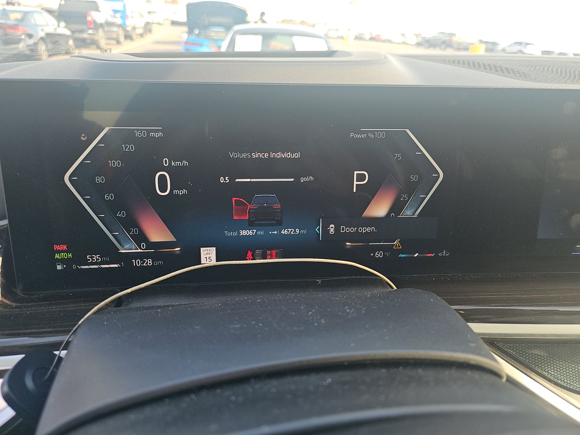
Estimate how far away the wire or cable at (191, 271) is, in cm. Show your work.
Opposite edges: (55, 355), (394, 284)
Actual size ≈ 16.2 cm
Size in the image = √((394 - 55)² + (355 - 284)²) = 346 px
Focal length ≈ 390 px
Depth = focal length · actual size / size in the image = 390 · 16.2 / 346 = 18.3 cm
